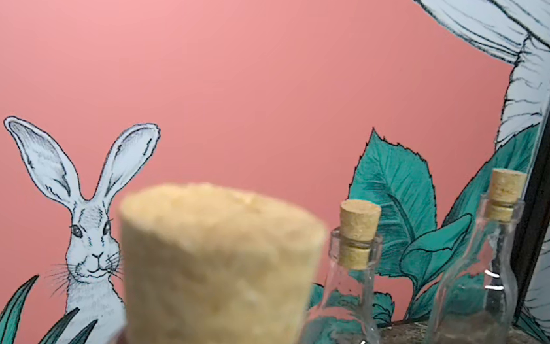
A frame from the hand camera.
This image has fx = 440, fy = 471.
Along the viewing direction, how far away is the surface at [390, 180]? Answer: 66.5 centimetres
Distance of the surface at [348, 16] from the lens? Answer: 57.9 centimetres
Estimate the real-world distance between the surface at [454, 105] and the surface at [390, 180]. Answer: 12.7 centimetres
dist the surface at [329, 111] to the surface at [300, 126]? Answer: 4.3 centimetres
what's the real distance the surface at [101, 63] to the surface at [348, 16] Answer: 29.9 centimetres
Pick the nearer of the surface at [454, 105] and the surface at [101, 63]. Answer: the surface at [101, 63]
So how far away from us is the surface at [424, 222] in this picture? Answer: 71.0 centimetres
